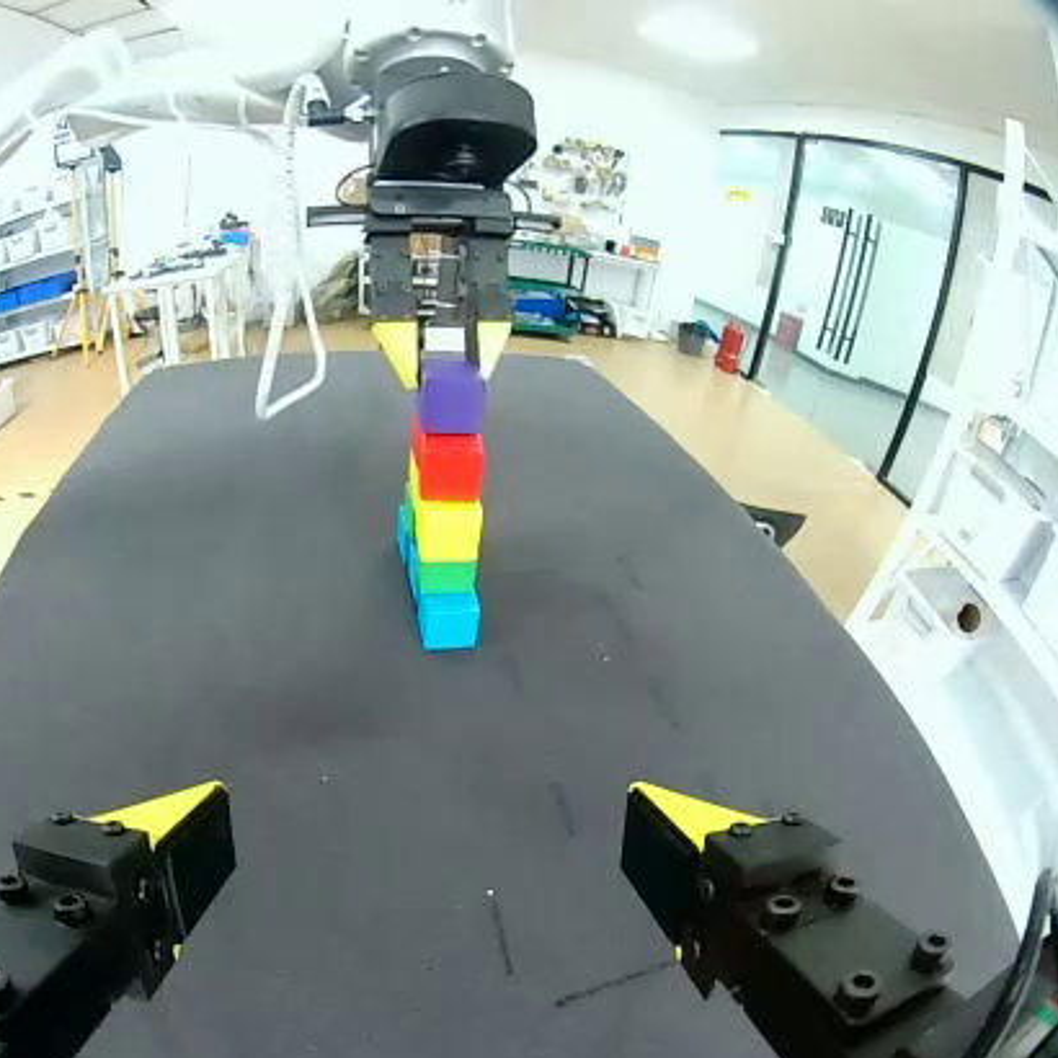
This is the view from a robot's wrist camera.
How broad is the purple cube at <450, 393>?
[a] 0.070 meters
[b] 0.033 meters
b
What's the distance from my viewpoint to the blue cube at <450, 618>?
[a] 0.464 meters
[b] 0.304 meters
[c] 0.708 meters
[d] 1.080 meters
b
